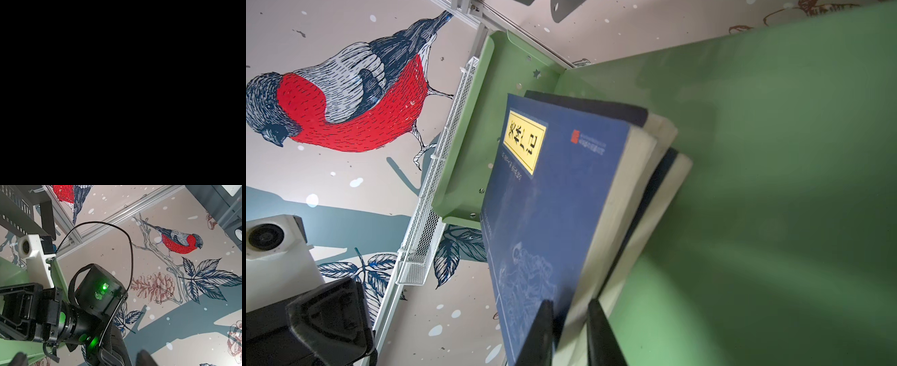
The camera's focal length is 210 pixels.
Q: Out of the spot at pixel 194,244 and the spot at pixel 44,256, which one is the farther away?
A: The spot at pixel 194,244
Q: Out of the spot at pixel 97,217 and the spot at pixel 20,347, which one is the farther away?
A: The spot at pixel 97,217
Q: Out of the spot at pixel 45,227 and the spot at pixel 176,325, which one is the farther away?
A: The spot at pixel 176,325
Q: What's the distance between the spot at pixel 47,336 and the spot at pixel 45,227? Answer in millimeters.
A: 337mm
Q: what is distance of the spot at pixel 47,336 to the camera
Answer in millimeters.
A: 257mm
